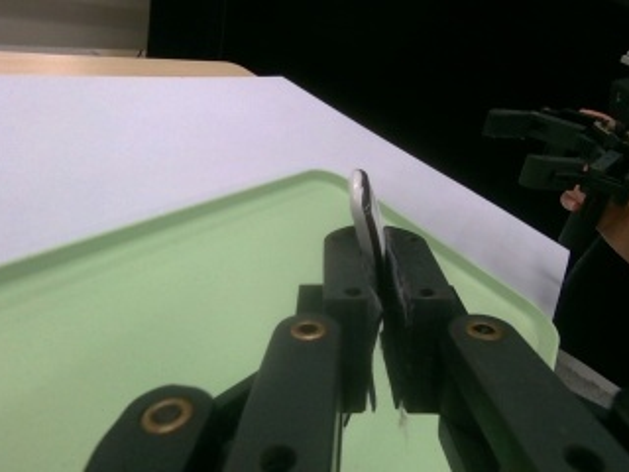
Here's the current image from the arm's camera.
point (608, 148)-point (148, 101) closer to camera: Point (608, 148)
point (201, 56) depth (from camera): 143.3 cm
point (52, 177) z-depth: 29.4 cm
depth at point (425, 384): 7.7 cm
